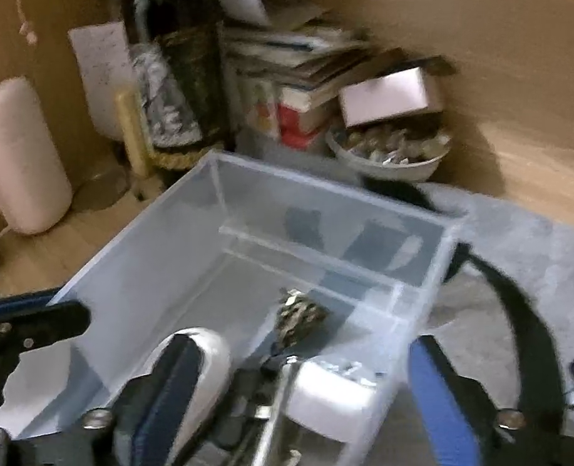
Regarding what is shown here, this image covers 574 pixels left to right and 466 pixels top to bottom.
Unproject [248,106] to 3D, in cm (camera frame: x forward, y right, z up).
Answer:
(33.4, -3.5, 11.4)

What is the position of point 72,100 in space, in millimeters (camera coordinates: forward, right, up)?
(376, -246, 153)

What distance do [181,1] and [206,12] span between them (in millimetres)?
23

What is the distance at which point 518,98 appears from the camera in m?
0.284

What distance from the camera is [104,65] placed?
14.13 inches

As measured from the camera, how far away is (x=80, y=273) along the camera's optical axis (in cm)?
17.9

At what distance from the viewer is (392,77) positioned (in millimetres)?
284

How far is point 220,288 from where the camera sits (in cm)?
26.3

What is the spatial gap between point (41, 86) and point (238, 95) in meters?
0.226

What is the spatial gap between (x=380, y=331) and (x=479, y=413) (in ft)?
0.517

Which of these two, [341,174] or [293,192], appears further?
[341,174]

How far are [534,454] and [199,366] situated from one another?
0.310 feet

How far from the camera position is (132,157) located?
0.388m

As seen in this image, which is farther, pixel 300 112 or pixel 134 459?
pixel 300 112

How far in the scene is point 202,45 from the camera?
25.6 cm

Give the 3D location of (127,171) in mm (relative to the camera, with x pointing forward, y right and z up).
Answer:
(416, -184, 72)

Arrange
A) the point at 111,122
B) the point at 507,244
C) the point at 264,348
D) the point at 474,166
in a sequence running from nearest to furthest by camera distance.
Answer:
1. the point at 264,348
2. the point at 507,244
3. the point at 474,166
4. the point at 111,122

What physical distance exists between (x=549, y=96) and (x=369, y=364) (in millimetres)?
270

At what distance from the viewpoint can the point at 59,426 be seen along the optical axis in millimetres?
186

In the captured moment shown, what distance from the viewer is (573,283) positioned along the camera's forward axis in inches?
9.17

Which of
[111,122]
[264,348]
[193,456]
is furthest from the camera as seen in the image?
[111,122]

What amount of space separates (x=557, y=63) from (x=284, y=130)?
249mm

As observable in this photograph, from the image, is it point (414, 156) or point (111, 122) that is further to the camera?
point (111, 122)
